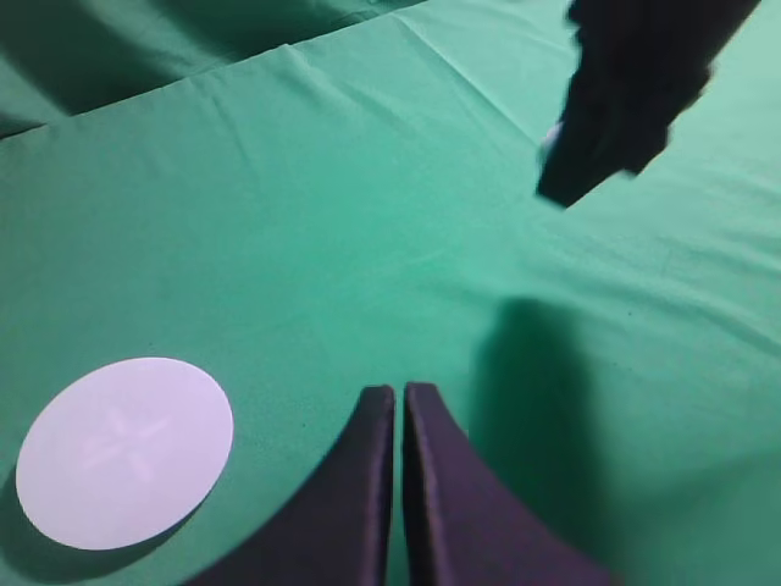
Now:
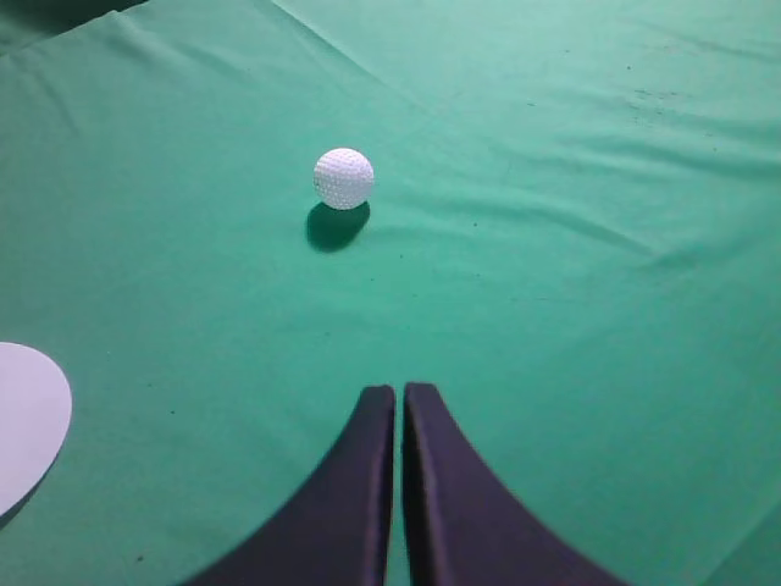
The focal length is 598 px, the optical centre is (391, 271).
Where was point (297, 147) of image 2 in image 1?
[450, 204]
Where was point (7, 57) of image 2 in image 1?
[189, 80]
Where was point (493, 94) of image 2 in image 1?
[655, 174]
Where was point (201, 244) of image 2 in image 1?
[355, 291]
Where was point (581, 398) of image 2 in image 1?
[735, 524]
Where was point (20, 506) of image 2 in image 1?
[181, 521]
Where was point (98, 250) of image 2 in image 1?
[261, 282]
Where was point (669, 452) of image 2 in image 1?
out of view
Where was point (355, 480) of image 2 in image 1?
on the gripper
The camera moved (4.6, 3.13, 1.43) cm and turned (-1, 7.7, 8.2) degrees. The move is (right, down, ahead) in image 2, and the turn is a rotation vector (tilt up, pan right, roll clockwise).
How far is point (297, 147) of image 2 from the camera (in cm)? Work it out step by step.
Same point in image 1: (450, 204)
Lens distortion: small
With the camera's turn undone = (450, 204) rotated by (1, -7.7, -8.2) degrees = (359, 192)
Parallax in x = 359 − 297 = 62 px
Pixels from centre = 359 − 391 = -32 px
Depth = (focal length × move right − pixels from centre × move ahead) / parallax = (598 × 4.6 − (-32) × 1.43) / 62 = (2750.8 − (-45.76)) / 62 = 2796.56 / 62 = 45.1 cm
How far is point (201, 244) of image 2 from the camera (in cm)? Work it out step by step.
Same point in image 1: (355, 291)
Lens distortion: small
With the camera's turn undone = (355, 291) rotated by (1, -7.7, -8.2) degrees = (276, 292)
Parallax in x = 276 − 201 = 75 px
Pixels from centre = 276 − 391 = -115 px
Depth = (focal length × move right − pixels from centre × move ahead) / parallax = (598 × 4.6 − (-115) × 1.43) / 75 = (2750.8 − (-164.45)) / 75 = 2915.25 / 75 = 38.9 cm
